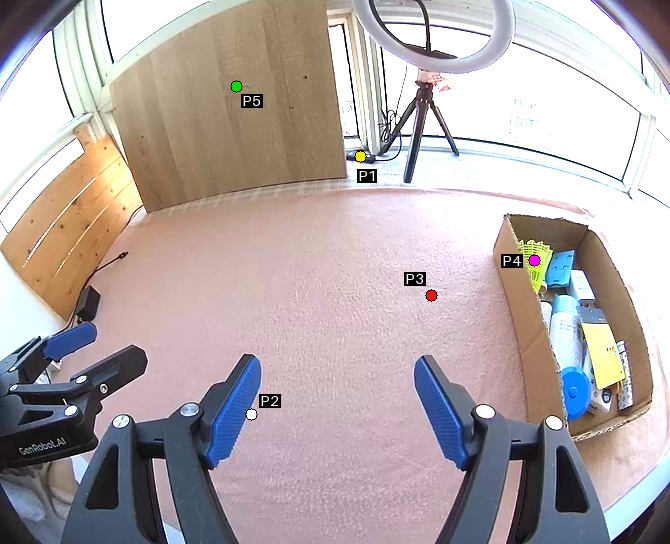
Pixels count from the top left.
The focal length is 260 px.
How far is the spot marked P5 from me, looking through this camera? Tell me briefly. Its depth is about 13.5 inches.
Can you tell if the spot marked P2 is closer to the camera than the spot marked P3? yes
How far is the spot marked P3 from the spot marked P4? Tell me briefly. roughly 5.1 inches
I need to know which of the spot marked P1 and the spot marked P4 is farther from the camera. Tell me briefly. The spot marked P1, I'd say.
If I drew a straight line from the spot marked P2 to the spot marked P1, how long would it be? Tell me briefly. ~19.9 inches
